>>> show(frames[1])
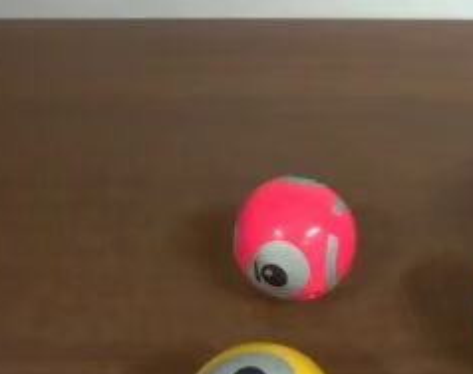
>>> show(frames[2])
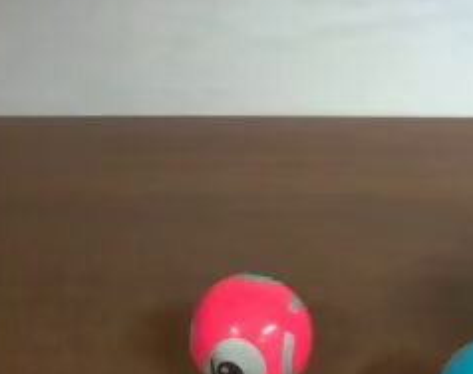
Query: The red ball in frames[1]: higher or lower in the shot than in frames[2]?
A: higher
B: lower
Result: A: higher
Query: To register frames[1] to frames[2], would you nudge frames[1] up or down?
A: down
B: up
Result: A: down
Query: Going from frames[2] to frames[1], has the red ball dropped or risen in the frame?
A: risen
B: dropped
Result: A: risen
